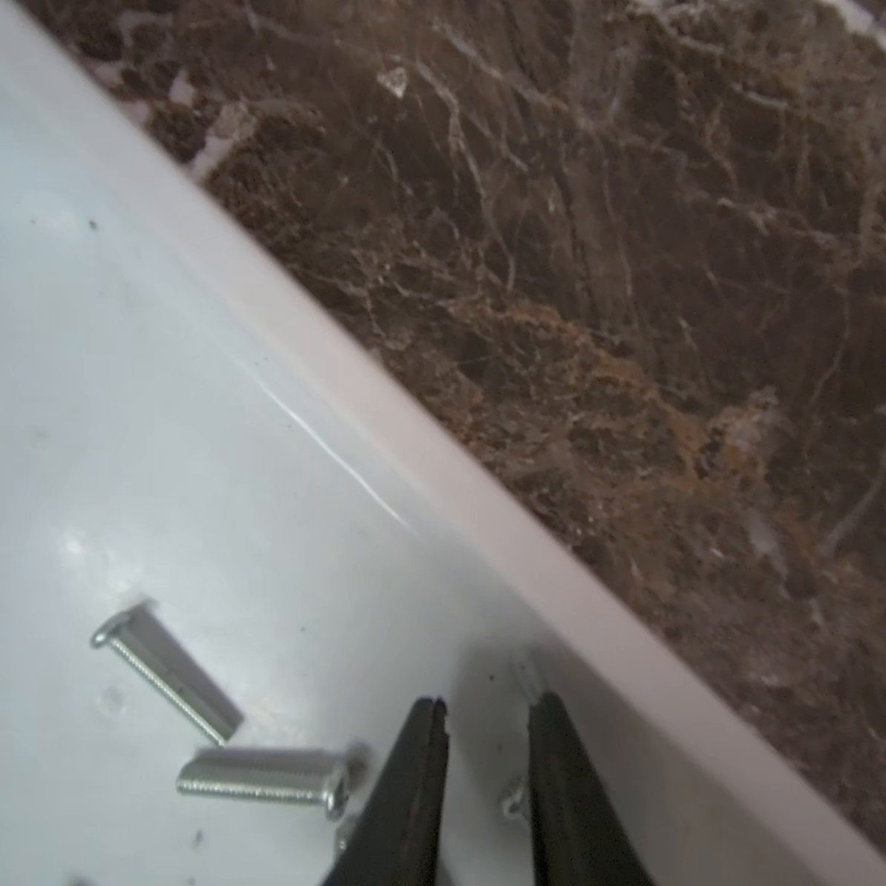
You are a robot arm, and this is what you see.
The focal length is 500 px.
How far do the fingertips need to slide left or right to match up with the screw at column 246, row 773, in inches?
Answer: left 1.9
